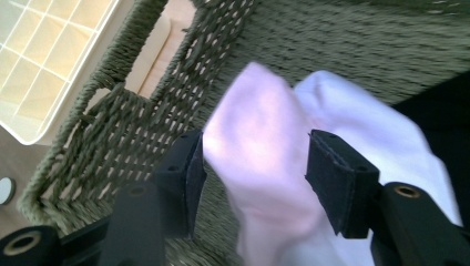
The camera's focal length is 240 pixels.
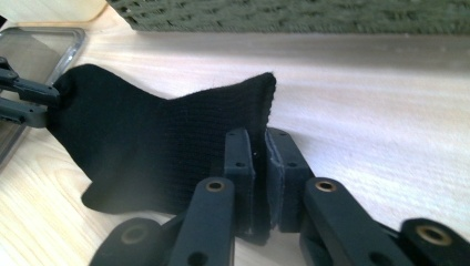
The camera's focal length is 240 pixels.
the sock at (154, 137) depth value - 6.8 inches.
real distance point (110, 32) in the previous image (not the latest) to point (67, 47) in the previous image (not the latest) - 4.8 inches.
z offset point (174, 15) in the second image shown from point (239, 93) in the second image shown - 2.4 inches.
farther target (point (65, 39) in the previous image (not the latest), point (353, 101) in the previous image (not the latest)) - Point (65, 39) in the previous image (not the latest).
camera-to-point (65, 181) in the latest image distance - 7.9 inches.
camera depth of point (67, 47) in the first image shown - 11.8 inches.
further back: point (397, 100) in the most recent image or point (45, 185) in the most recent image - Point (45, 185) in the most recent image.
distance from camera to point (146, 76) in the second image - 8.4 inches.
